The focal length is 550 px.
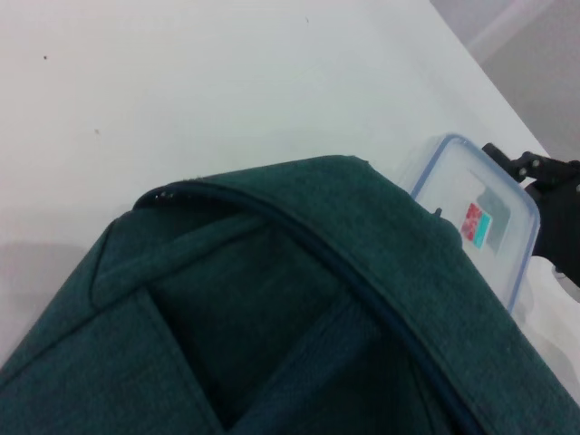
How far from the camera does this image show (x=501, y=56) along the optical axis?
4.657 ft

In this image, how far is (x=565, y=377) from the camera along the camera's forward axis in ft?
1.76

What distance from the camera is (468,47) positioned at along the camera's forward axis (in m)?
1.26

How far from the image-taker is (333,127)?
514 mm

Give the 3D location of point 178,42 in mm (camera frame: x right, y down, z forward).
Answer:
(-85, -142, 444)

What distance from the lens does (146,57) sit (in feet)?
1.35

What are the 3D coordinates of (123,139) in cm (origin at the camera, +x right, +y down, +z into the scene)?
(-10.5, -5.3, 36.3)

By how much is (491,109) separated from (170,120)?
1.726ft

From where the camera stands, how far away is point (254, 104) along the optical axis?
1.517ft

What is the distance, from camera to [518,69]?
55.37 inches

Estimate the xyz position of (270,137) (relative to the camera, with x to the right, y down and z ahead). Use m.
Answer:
(-0.011, -0.068, 0.453)

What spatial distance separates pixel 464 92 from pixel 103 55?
0.51 metres

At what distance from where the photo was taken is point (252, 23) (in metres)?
0.52

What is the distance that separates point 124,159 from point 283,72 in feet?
0.69

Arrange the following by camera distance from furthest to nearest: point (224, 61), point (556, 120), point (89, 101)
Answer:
point (556, 120) > point (224, 61) > point (89, 101)

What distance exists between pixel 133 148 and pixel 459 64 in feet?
1.84

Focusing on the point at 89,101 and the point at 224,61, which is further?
the point at 224,61

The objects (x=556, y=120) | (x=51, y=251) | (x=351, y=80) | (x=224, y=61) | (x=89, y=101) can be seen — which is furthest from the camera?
(x=556, y=120)

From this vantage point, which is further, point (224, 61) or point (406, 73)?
point (406, 73)

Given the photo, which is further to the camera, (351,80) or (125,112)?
(351,80)

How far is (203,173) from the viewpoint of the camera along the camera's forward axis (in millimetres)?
389

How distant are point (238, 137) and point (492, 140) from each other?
416 millimetres

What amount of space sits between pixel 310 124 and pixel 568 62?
3.659ft
